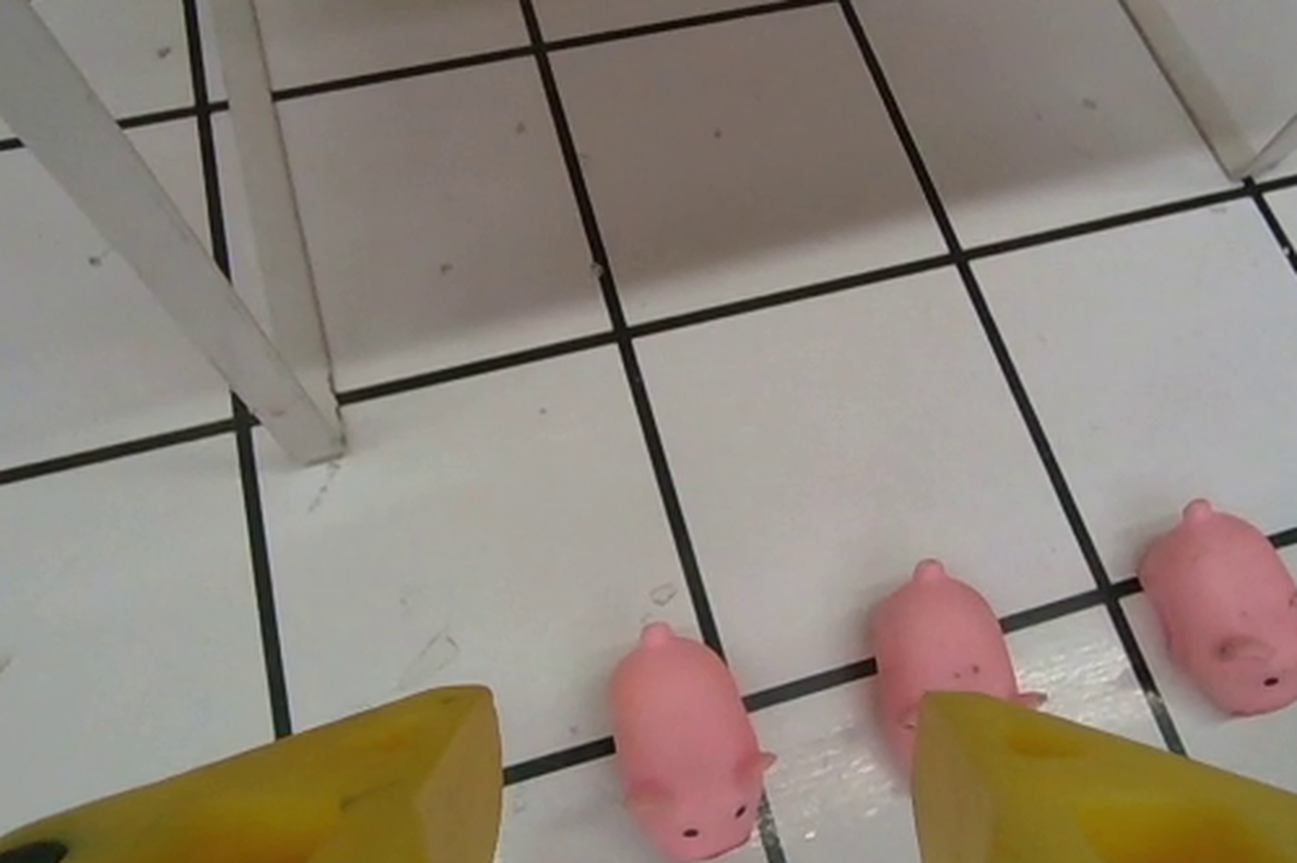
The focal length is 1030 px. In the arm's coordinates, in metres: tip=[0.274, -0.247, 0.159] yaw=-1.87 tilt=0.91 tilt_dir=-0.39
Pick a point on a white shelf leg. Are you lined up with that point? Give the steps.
White shelf leg: pixel (100, 178)
Spot straight below the gripper: (634, 801)
Gap right in the picture ~ -0.085 m
Gap up in the picture ~ 0.078 m
Picture right, in the arm's axes = (cos(yaw), sin(yaw)) = (cos(-1.87), sin(-1.87)) = (-0.295, -0.956)
Picture up, in the arm's axes = (-sin(yaw), cos(yaw)) = (0.956, -0.295)
Move = gap right * picture right + gap up * picture up = -0.085 * (-0.295, -0.956) + 0.078 * (0.956, -0.295) = (0.100, 0.058) m
Target = tip + move = (0.274, -0.247) + (0.100, 0.058) = (0.374, -0.189) m
Distance to move = sqrt(0.100**2 + 0.058**2) = 0.116 m
Lined up (within 0.02 m)? 0.116 >= 0.02, so no
